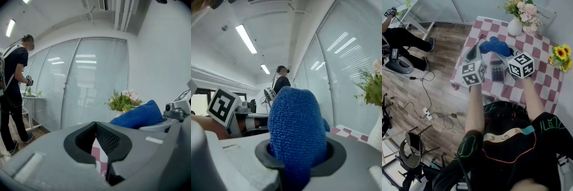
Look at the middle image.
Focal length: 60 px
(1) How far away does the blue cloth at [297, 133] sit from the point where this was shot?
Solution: about 5.4 cm
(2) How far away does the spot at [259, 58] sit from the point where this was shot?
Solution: about 301.4 cm
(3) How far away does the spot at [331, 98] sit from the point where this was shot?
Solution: about 92.1 cm
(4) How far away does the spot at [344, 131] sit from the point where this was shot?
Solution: about 25.8 cm
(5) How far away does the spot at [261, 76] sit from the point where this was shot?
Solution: about 458.2 cm
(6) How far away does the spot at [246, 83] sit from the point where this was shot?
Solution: about 366.4 cm
